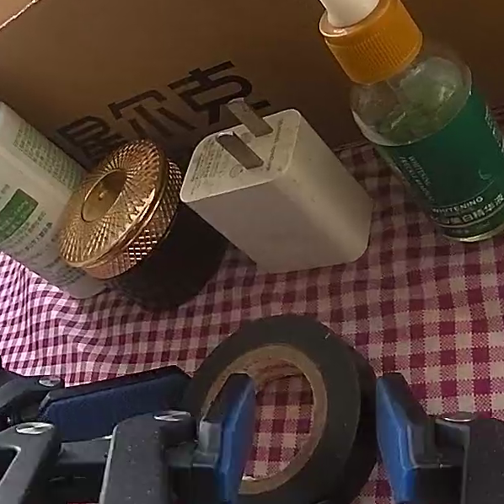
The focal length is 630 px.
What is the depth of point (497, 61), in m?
0.180
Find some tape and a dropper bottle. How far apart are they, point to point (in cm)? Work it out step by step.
Tape: pixel (332, 463), depth ≈ 13.2 cm
Dropper bottle: pixel (416, 105), depth ≈ 14.2 cm
Gap across the image ≈ 8.2 cm
Depth gap = 14.2 - 13.2 = 1.0 cm
Straight-line distance = √(gap across the image² + depth gap²) = √(8.2² + 1.0²) = 8.3 cm
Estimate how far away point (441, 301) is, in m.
0.175
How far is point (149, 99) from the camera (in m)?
0.225
